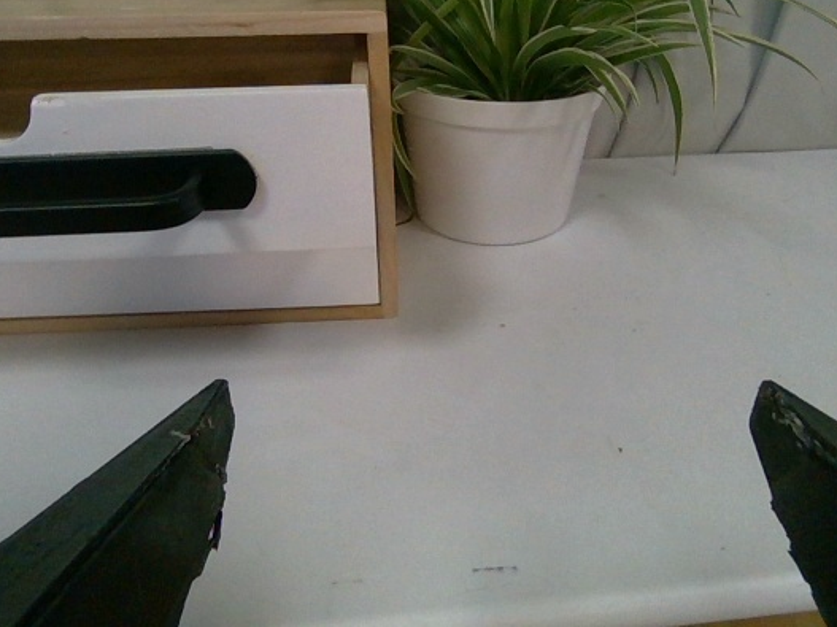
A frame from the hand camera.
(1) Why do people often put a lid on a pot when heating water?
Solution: A lid keeps heat in, so the water boils sooner.
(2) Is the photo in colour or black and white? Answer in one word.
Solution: Colour
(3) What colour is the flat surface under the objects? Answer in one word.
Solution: White
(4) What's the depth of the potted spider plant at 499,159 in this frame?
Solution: approx. 19.5 in
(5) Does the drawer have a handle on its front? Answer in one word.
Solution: Yes
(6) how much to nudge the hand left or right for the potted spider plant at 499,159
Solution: right by 1.8 in
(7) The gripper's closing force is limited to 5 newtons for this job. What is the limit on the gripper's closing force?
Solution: 5 newtons
